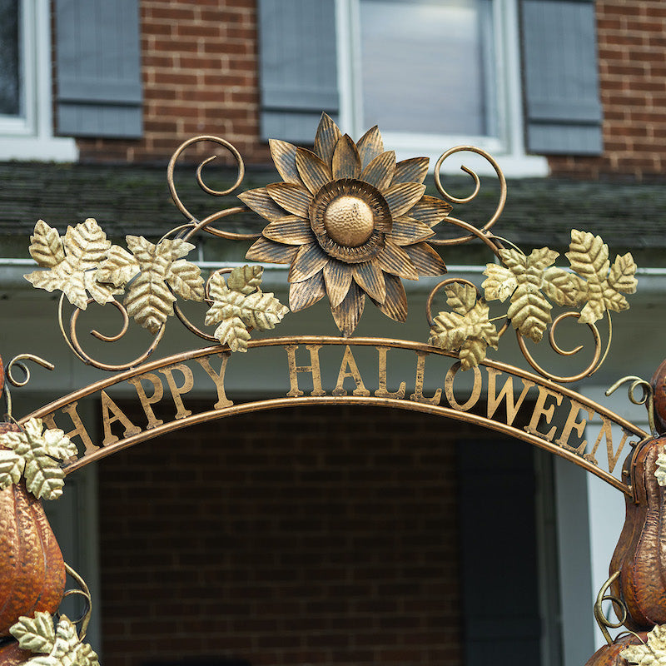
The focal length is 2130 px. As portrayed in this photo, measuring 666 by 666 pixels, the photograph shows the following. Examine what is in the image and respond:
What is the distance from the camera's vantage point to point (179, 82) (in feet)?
35.1

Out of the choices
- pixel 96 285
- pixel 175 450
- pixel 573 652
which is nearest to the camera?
pixel 96 285

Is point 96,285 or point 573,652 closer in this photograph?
point 96,285

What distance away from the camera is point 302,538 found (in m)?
11.8

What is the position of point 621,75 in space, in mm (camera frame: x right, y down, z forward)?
(1579, -1410, 11648)

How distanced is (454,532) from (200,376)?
4.32m

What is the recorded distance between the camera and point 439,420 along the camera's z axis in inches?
486

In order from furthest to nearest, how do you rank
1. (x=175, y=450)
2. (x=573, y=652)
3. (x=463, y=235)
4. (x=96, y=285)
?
1. (x=175, y=450)
2. (x=573, y=652)
3. (x=463, y=235)
4. (x=96, y=285)

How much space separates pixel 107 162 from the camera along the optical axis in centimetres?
1033

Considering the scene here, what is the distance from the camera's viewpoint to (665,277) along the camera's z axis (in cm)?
750

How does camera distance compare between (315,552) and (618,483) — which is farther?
(315,552)

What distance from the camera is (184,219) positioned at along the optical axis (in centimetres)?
770

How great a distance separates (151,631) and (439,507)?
1.87 m

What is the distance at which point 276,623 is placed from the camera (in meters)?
11.6

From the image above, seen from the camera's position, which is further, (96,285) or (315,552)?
(315,552)

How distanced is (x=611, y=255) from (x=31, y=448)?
3.05 m

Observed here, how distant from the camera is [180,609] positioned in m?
11.4

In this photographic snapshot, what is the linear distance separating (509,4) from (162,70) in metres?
2.07

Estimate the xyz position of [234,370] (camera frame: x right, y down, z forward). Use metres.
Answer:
(-0.38, 0.15, 8.19)

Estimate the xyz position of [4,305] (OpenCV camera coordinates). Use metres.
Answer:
(-1.14, -0.09, 7.39)

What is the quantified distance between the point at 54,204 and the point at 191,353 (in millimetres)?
2844

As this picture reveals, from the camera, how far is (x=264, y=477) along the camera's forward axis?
1180cm

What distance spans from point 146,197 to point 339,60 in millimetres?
2699
